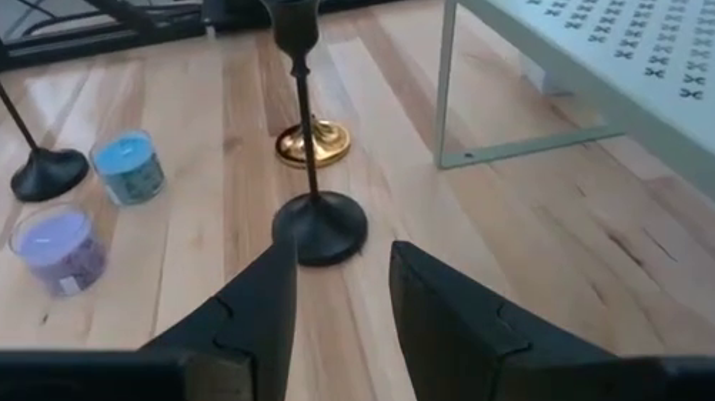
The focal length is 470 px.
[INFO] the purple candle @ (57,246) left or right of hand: left
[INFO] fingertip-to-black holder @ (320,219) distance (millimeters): 211
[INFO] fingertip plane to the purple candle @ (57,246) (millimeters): 174
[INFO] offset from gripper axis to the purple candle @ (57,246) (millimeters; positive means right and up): -172, -93
